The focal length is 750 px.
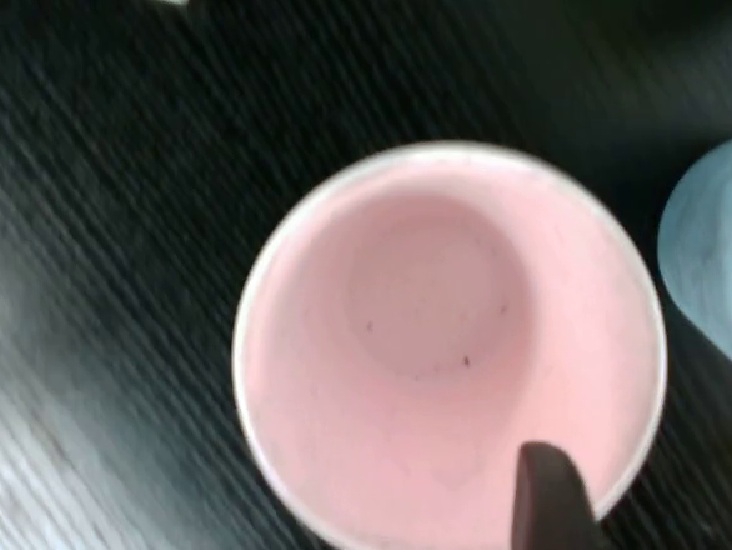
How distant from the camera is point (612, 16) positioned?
203 mm

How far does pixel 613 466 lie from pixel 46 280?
0.159m

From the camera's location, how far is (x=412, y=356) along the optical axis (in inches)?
8.36

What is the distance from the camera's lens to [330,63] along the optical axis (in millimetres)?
207

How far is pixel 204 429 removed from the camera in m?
0.221

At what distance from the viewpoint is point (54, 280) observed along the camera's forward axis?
8.51 inches

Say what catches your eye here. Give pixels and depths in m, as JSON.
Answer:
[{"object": "pink cup", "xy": [421, 330], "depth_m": 0.212}]

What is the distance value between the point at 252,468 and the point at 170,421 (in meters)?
0.028

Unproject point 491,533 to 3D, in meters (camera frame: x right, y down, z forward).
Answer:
(0.026, 0.053, 0.155)

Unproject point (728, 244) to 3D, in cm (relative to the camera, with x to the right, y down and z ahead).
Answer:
(7.6, -0.6, 16.0)

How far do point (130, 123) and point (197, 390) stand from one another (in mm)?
78

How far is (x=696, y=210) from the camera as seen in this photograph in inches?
7.20

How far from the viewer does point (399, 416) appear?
0.638 ft

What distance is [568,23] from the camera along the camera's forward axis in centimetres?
20.3
